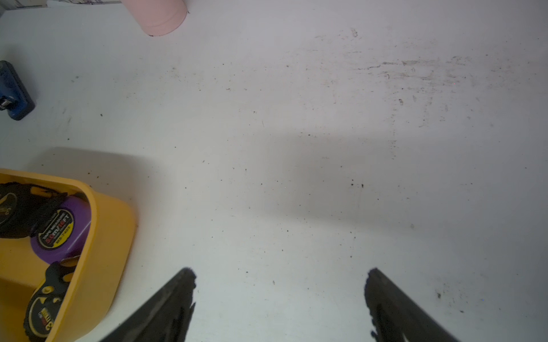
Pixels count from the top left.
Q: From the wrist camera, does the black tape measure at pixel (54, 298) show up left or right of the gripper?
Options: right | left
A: left
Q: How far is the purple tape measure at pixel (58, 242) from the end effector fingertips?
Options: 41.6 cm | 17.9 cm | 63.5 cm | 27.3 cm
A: 27.3 cm
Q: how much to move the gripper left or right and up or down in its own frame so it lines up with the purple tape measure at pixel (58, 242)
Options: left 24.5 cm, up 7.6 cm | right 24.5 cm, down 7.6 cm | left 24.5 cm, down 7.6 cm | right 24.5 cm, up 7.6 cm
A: left 24.5 cm, down 7.6 cm
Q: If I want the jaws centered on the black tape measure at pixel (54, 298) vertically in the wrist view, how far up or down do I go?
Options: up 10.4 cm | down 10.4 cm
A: down 10.4 cm
